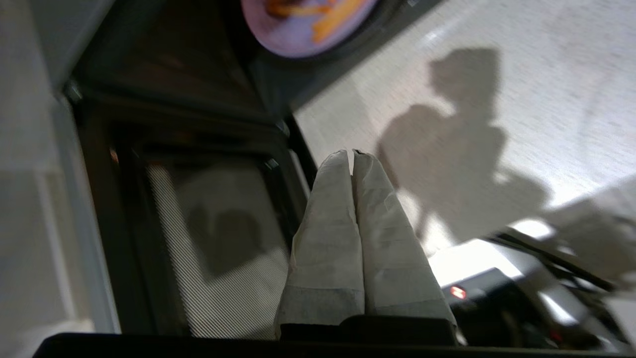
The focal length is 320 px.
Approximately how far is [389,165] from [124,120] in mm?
281

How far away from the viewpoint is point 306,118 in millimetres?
434

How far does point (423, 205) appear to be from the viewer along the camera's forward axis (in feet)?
1.204

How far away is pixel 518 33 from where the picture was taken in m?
0.314

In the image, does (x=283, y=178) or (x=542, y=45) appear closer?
(x=542, y=45)

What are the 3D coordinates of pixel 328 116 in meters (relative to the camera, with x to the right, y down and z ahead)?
(0.012, -0.083, 0.419)

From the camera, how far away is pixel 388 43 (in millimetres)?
377

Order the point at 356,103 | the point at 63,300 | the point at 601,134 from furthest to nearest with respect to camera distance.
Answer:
1. the point at 63,300
2. the point at 356,103
3. the point at 601,134

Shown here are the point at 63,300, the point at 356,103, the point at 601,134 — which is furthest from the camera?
the point at 63,300

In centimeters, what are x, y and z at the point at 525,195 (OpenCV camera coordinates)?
(20.6, 1.5, 31.5)

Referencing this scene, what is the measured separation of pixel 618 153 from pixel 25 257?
114.4 centimetres

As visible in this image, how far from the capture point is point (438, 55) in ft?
1.149

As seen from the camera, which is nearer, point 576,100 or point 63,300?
point 576,100

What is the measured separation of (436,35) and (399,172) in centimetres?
15.7

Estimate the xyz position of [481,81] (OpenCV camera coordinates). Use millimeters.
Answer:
(169, -102, 330)

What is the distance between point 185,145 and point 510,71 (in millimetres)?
342

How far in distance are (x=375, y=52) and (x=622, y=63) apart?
0.230 metres

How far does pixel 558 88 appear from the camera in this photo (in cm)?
29.8

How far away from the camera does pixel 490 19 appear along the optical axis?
0.326 metres

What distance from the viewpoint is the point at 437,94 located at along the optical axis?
353 mm

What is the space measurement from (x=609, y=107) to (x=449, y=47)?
15.4cm

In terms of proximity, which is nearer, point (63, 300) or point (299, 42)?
point (299, 42)

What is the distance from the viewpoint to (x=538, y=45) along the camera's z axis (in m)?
0.306
